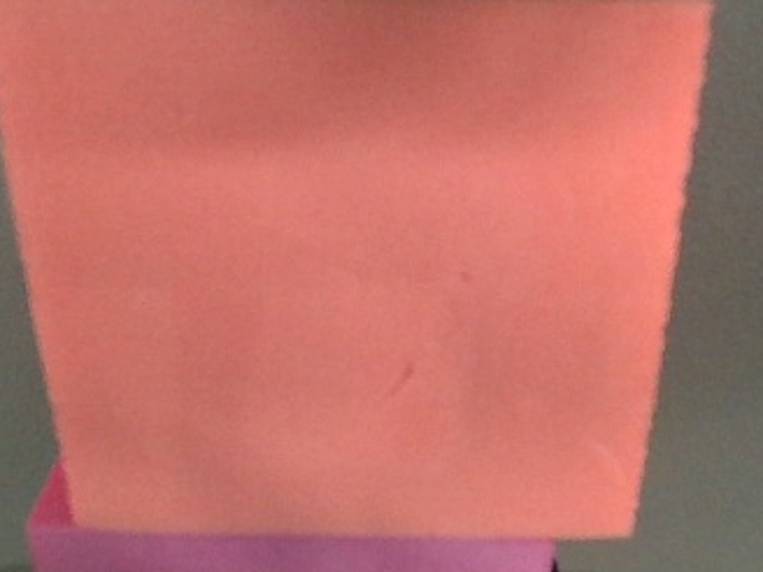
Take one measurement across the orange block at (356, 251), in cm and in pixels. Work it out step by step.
Physical size ≈ 5.7 cm
Endpoints: (22, 246), (676, 256)
Apparent size = √((676 − 22)² + (256 − 246)²) = 654 px
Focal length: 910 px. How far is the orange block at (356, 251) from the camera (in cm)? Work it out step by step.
Depth = focal length × physical size / apparent size = 910 × 5.7 / 654 = 7.9 cm
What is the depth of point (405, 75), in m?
0.071
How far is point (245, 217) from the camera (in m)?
0.077
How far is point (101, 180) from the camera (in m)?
0.076
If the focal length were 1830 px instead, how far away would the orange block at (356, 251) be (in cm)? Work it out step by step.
Depth = focal length × physical size / apparent size = 1830 × 5.7 / 654 = 15.9 cm
